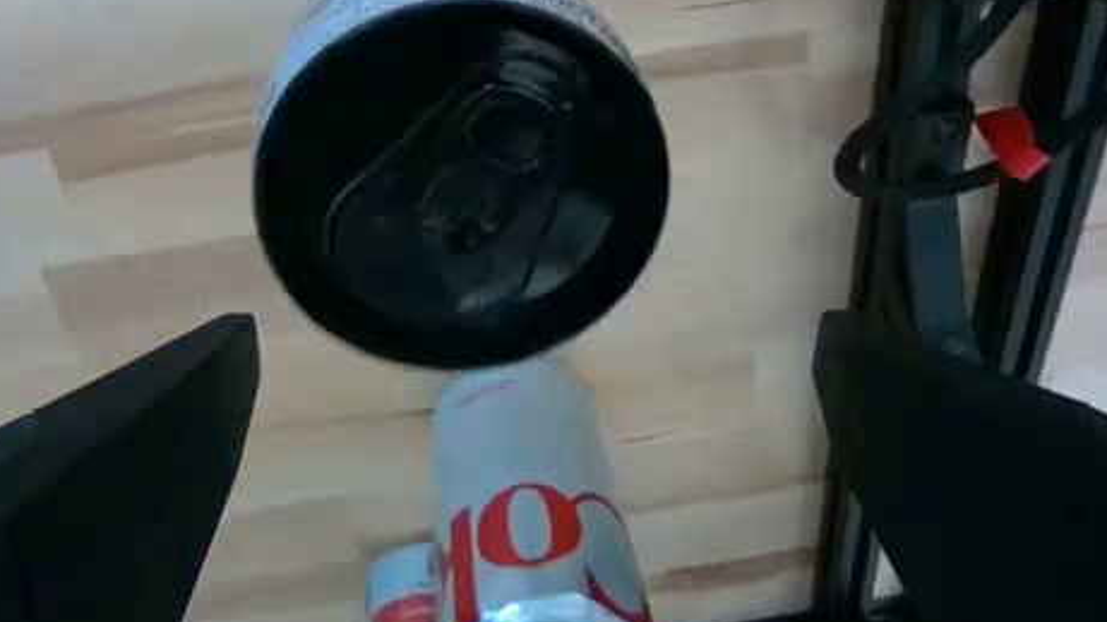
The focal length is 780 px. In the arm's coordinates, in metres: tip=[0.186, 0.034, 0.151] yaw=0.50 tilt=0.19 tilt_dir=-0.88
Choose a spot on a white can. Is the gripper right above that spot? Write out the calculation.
White can: pixel (541, 575)
Spot straight below the gripper: (543, 295)
Error right in the picture ~ 0.010 m
Error up in the picture ~ -0.132 m
Picture right, in the arm's axes = (cos(yaw), sin(yaw)) = (cos(0.50), sin(0.50)) = (0.878, 0.479)
Picture up, in the arm's axes = (-sin(yaw), cos(yaw)) = (-0.479, 0.878)
Move = error right * picture right + error up * picture up = 0.010 * (0.878, 0.479) + (-0.132) * (-0.479, 0.878) = (0.072, -0.111) m
Goal = tip + move = (0.186, 0.034) + (0.072, -0.111) = (0.258, -0.077) m
Distance to move = sqrt(0.072**2 + (-0.111)**2) = 0.132 m
Lined up (within 0.02 m)? 0.132 >= 0.02, so no
